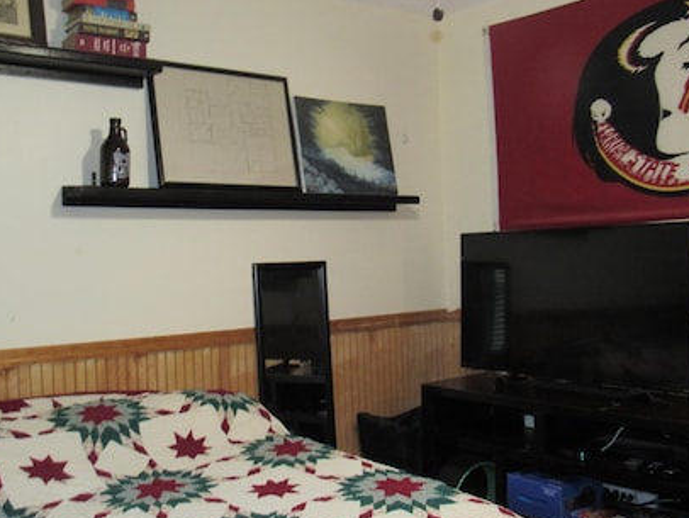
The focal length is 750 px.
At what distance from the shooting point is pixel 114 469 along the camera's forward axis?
219 cm

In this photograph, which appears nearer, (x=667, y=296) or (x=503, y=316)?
(x=667, y=296)

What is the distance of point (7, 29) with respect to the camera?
2479mm

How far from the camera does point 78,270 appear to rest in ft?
8.71

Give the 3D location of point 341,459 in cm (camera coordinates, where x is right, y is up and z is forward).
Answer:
(-1, -61, 230)

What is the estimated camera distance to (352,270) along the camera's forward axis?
3.51m

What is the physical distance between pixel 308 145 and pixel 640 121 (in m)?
1.35

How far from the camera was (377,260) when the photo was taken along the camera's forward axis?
11.9 ft

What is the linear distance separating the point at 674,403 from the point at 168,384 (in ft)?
6.09

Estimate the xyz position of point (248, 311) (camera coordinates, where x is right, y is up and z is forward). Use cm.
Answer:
(-40, -22, 312)

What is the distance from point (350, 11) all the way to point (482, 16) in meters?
0.66

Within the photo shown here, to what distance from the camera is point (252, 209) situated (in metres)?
3.16

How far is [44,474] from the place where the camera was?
80.9 inches

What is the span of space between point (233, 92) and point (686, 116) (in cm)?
176

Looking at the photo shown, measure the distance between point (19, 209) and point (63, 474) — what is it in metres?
0.95

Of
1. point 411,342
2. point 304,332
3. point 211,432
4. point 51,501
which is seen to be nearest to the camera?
point 51,501

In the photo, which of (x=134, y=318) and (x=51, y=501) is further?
(x=134, y=318)

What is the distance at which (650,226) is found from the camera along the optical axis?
9.13 ft

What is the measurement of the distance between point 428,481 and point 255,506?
1.57ft

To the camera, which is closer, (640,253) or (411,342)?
(640,253)

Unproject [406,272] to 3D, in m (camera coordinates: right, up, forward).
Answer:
(0.30, -0.07, 3.74)

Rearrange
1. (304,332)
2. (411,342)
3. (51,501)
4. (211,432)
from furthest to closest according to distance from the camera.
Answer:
(411,342) → (304,332) → (211,432) → (51,501)

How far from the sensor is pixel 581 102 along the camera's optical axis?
3.29 m
